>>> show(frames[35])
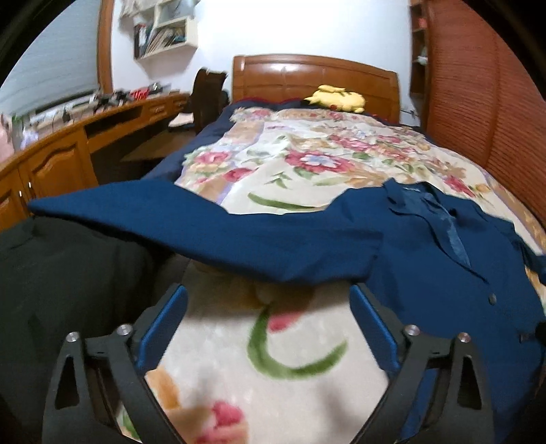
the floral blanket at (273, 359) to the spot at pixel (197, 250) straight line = 117mm
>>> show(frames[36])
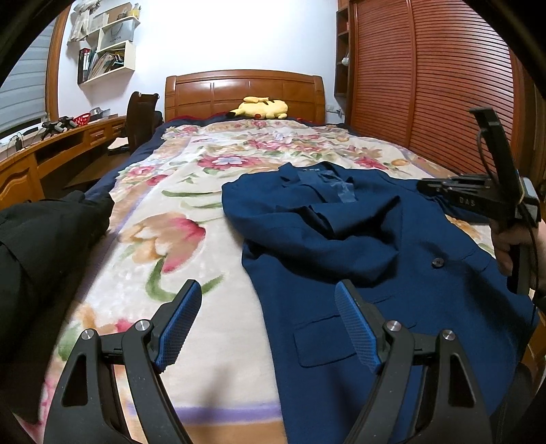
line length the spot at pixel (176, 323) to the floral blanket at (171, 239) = 244mm
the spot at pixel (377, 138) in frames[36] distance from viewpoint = 1228mm
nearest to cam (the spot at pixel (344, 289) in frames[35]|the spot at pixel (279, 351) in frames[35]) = The spot at pixel (279, 351) in frames[35]
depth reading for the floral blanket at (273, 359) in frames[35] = 164mm
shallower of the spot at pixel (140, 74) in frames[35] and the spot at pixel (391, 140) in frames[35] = The spot at pixel (391, 140) in frames[35]
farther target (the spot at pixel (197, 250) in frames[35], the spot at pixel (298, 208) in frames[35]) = The spot at pixel (298, 208) in frames[35]
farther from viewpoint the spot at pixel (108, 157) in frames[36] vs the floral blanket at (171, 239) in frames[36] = The spot at pixel (108, 157) in frames[36]
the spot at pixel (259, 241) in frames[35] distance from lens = 193mm
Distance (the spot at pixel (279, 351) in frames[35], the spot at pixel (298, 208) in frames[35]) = 236mm
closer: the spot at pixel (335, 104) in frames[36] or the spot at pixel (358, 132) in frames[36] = The spot at pixel (358, 132) in frames[36]
